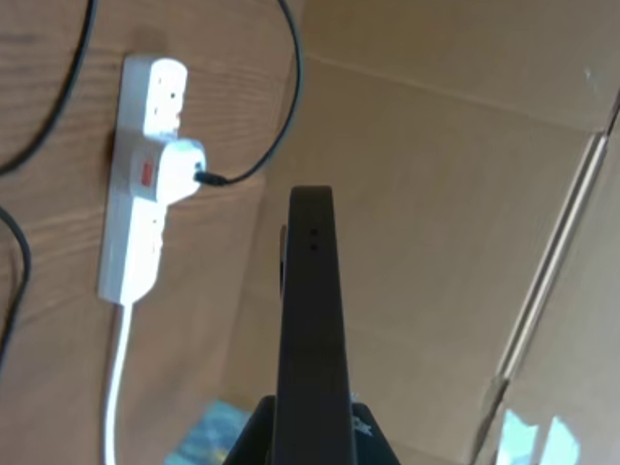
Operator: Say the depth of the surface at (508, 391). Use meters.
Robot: 0.781 m.
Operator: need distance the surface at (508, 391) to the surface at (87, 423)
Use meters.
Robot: 0.583 m.
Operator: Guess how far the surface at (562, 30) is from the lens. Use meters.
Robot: 0.675 m.
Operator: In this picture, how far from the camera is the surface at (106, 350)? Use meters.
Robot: 0.498 m.
